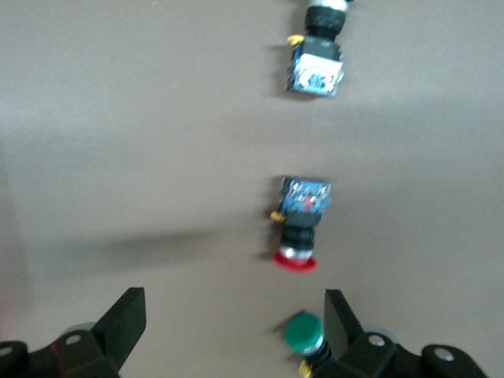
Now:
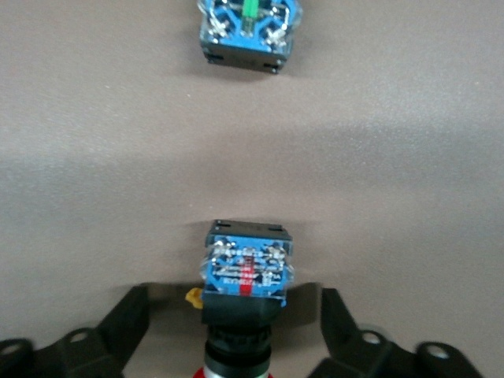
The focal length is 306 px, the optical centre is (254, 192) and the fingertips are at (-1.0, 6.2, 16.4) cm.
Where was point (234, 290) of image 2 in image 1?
[301, 209]
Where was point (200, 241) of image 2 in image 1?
[276, 186]
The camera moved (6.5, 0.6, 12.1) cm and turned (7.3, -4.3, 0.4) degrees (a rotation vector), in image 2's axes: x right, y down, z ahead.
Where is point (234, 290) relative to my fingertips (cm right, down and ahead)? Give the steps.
Match in image 1: (301, 209)
Lens distortion: small
With the camera's turn undone = (301, 209) rotated by (-7.3, 4.3, -0.4) degrees = (326, 249)
Parallax in x = 326 - 234 = 92 px
Pixels from centre = 326 - 254 = 72 px
Depth = (focal length * move right - pixels from centre * move ahead) / parallax = (306 * 6.5 - 72 * 12.1) / 92 = (1989 - 871.2) / 92 = 1117.8 / 92 = 12.2 cm
Right of the camera = (x - centre x) * depth / focal length = (234 - 254) * 12.2 / 306 = -0.8 cm
Down from the camera = (y - centre y) * depth / focal length = (290 - 192) * 12.2 / 306 = 3.9 cm
Offset = (right, down, depth) - fingertips = (-0.8, 3.9, 12.2) - (-1.0, 6.2, 16.4) = (0.2, -2.3, -4.2) cm
Is that point where the fingertips would close? no
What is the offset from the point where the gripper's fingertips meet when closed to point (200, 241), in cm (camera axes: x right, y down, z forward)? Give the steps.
Match in image 1: (276, 186)
Lens distortion: small
With the camera's turn undone = (276, 186) rotated by (-7.3, 4.3, -0.4) degrees = (300, 225)
Parallax in x = 300 - 200 = 100 px
Pixels from centre = 300 - 254 = 46 px
Depth = (focal length * move right - pixels from centre * move ahead) / parallax = (306 * 6.5 - 46 * 12.1) / 100 = (1989 - 556.6) / 100 = 1432.4 / 100 = 14.3 cm
Right of the camera = (x - centre x) * depth / focal length = (200 - 254) * 14.3 / 306 = -2.5 cm
Down from the camera = (y - centre y) * depth / focal length = (241 - 192) * 14.3 / 306 = 2.3 cm
Offset = (right, down, depth) - fingertips = (-2.5, 2.3, 14.3) - (-1.0, 6.2, 16.4) = (-1.5, -3.9, -2.1) cm
Is that point where the fingertips would close? no
